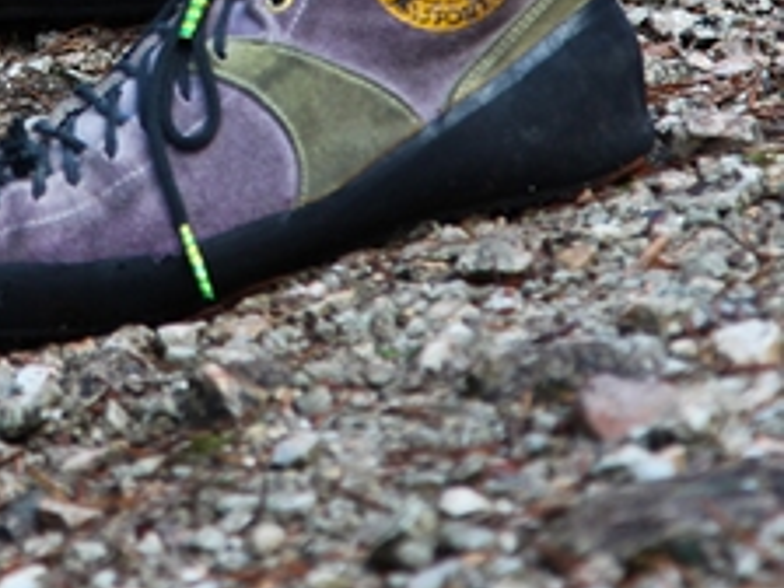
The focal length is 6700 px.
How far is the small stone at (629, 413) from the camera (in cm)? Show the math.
Opposite edges: (577, 409), (681, 409)
Actual size ~ 3.0 cm
Apparent size = 681 - 577 = 104 px
Distance = focal length * actual size / apparent size = 6700 * 3.0 / 104 = 193.3 cm
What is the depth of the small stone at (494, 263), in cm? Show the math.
Opposite edges: (454, 262), (536, 259)
Actual size ~ 2.5 cm
Apparent size = sqrt((536 - 454)**2 + (262 - 259)**2) = 82 px
Distance = focal length * actual size / apparent size = 6700 * 2.5 / 82 = 204.3 cm
